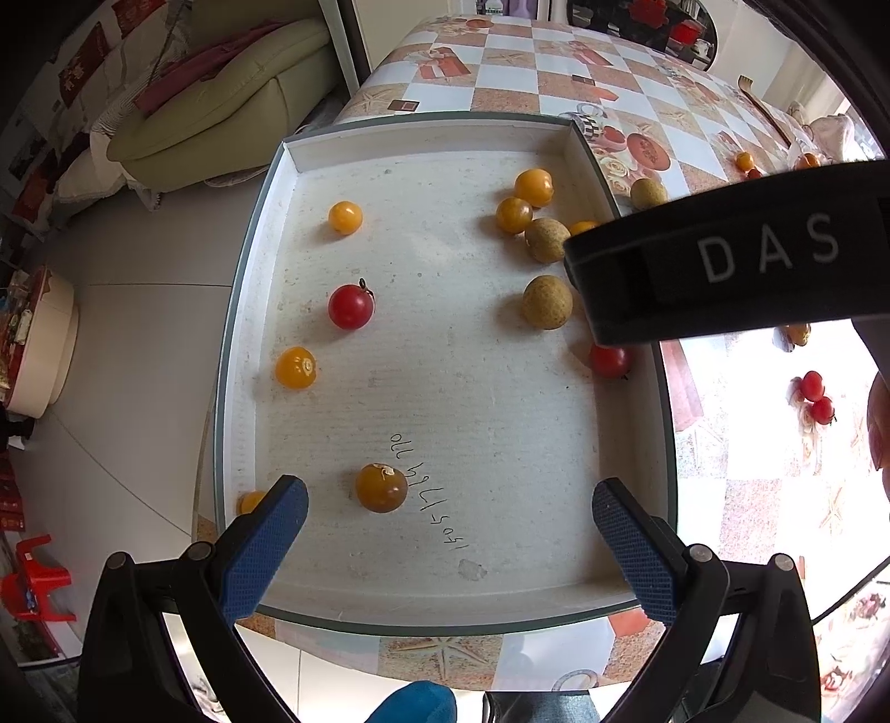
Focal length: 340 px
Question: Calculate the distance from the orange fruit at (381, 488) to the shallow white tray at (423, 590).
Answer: Somewhere around 0.059 m.

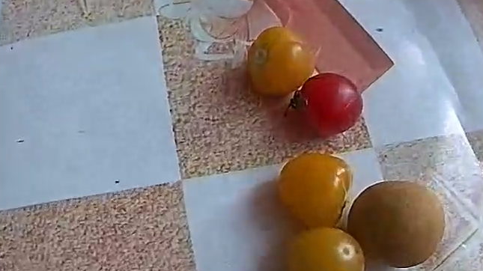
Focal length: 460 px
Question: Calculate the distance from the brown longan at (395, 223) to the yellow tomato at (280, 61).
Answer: Somewhere around 0.059 m.

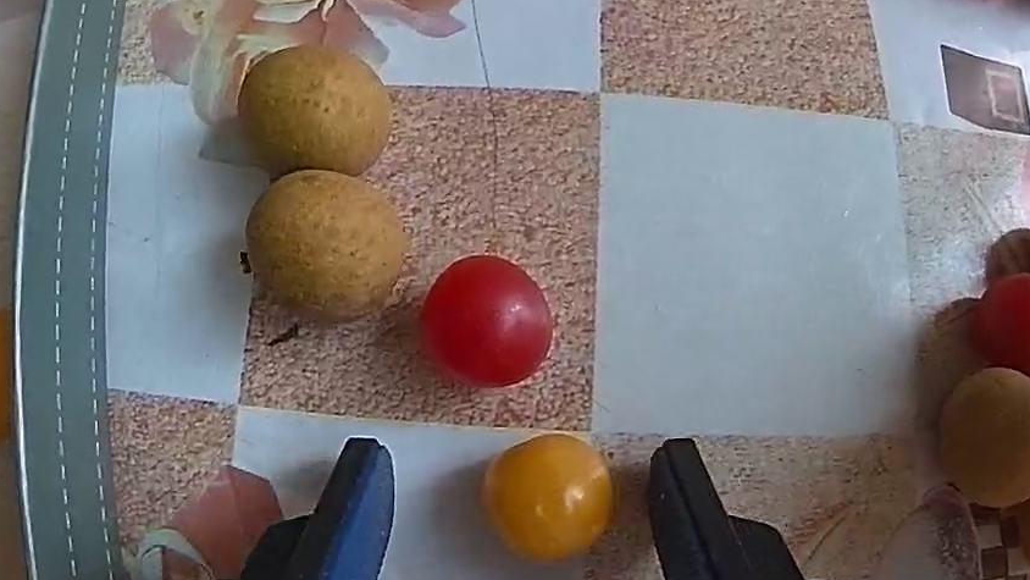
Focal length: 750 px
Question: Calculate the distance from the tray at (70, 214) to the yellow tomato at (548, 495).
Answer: Somewhere around 0.098 m.

